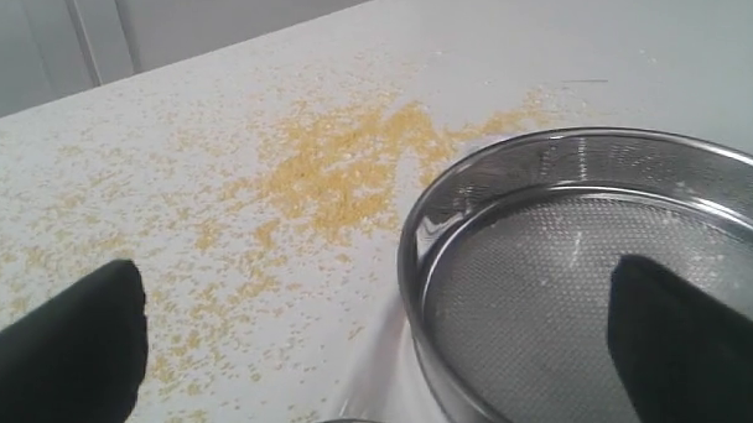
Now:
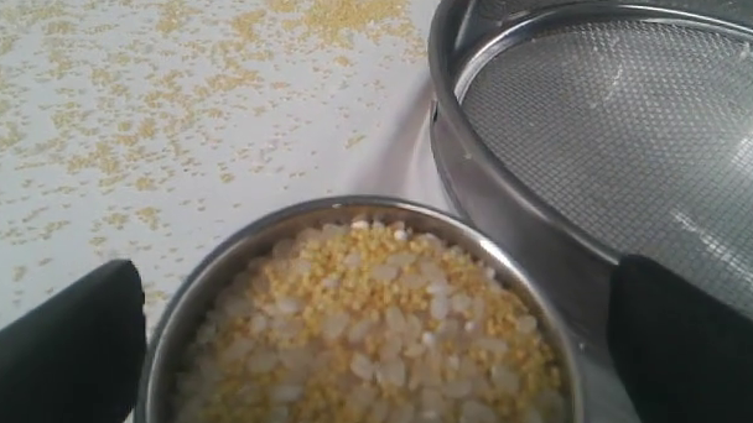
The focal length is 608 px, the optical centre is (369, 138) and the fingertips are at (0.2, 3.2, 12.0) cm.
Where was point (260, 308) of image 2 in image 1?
out of view
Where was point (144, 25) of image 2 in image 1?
[186, 245]
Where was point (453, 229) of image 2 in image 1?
out of view
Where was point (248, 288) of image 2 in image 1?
out of view
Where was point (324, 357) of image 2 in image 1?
out of view
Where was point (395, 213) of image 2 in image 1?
out of view
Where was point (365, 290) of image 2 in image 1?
out of view
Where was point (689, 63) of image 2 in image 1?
[621, 234]
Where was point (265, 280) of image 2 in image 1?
out of view
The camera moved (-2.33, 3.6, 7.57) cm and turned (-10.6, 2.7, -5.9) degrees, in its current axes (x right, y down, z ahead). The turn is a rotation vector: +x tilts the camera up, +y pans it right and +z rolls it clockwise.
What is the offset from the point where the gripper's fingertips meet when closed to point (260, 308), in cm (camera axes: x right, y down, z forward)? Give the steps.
In image 1: out of view, so can't triangulate
Estimated depth ≈ 10.3 cm
Right of the camera = (x − centre x) × depth / focal length = (260 − 369) × 10.3 / 608 = -1.8 cm
Down from the camera = (y − centre y) × depth / focal length = (308 − 138) × 10.3 / 608 = 2.9 cm
Offset = (right, down, depth) − fingertips = (-1.8, 2.9, 10.3) − (0.2, 3.2, 12.0) = (-2.0, -0.3, -1.7) cm
Between the fingers? maybe
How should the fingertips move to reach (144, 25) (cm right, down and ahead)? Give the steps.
In image 1: (186, 245)
Lens distortion: small
Corrected for the turn = (186, 245) rotated by (10.6, -2.7, 5.9) degrees = (152, 112)
Shift in y = 112 − 25 = 87 px
Pixels from centre = 112 − 138 = -26 px
Depth = (focal length × move down − pixels from centre × move ahead) / shift = (608 × 3.6 − (-26) × 7.57) / 87 = (2188.8 − (-196.82)) / 87 = 2385.62 / 87 = 27.4 cm
Right of the camera = (x − centre x) × depth / focal length = (144 − 369) × 27.4 / 608 = -10.1 cm
Down from the camera = (y − centre y) × depth / focal length = (25 − 138) × 27.4 / 608 = -5.1 cm
Offset = (right, down, depth) − fingertips = (-10.1, -5.1, 27.4) − (0.2, 3.2, 12.0) = (-10.3, -8.3, 15.4) cm
Between the fingers? no
